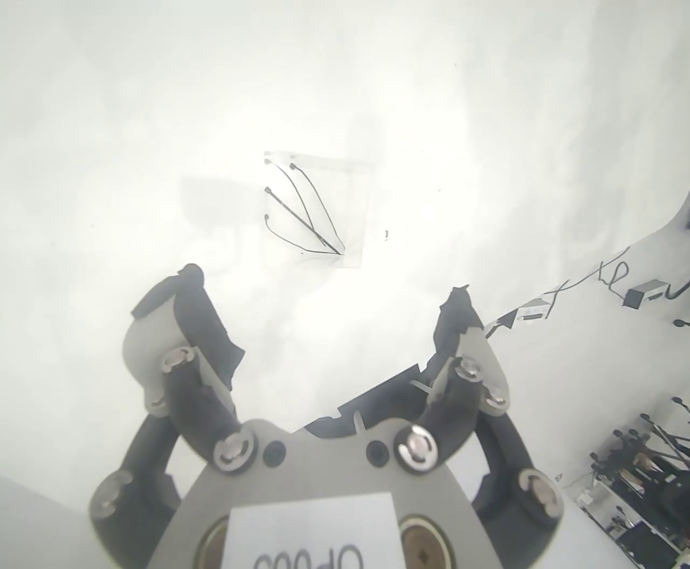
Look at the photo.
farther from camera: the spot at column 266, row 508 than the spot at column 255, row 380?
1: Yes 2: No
2
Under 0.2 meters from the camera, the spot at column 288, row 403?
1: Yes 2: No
2
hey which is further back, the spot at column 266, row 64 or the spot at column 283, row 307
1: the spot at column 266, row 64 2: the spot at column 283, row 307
2
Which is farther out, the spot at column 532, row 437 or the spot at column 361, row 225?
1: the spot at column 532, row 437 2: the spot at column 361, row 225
1
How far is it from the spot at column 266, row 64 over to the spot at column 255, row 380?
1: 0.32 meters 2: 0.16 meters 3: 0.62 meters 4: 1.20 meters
1
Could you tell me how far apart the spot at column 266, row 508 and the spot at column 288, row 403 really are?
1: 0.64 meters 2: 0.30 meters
2
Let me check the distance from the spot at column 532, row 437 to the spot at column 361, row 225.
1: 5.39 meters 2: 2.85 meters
2
